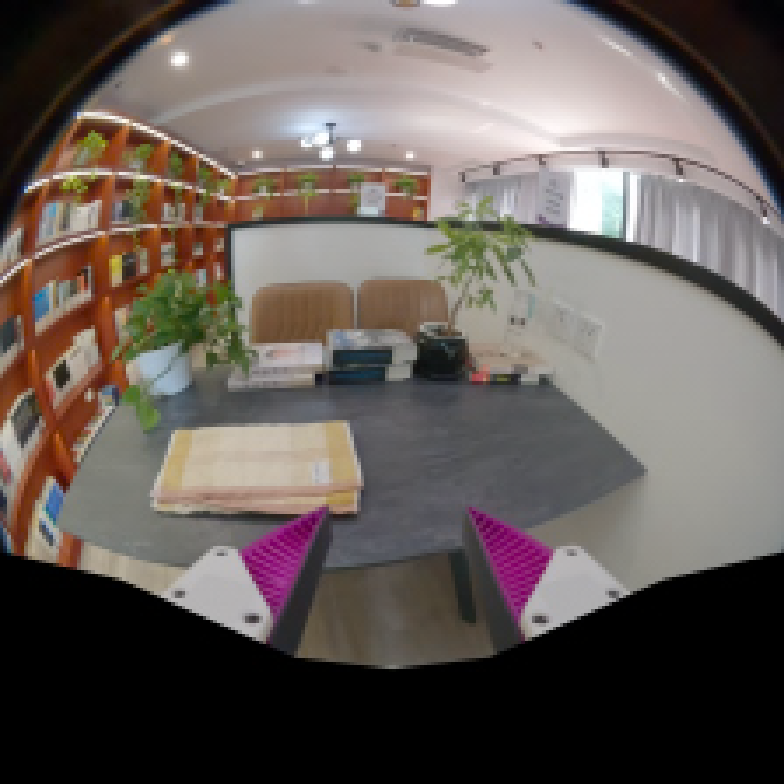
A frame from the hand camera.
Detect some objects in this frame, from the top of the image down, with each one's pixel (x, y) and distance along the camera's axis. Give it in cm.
1. potted plant: [309, 180]; 380.5 cm
2. brown leather chair: [404, 306]; 132.4 cm
3. brown leather chair: [288, 313]; 112.8 cm
4. potted plant: [176, 313]; 51.5 cm
5. white wall socket: [561, 320]; 74.4 cm
6. white wall socket: [589, 330]; 64.7 cm
7. book: [344, 348]; 69.9 cm
8. black plant pot: [439, 358]; 74.4 cm
9. book: [271, 358]; 71.1 cm
10. book: [379, 372]; 73.9 cm
11. white plant pot: [180, 379]; 62.0 cm
12. folded beige cloth: [271, 467]; 43.6 cm

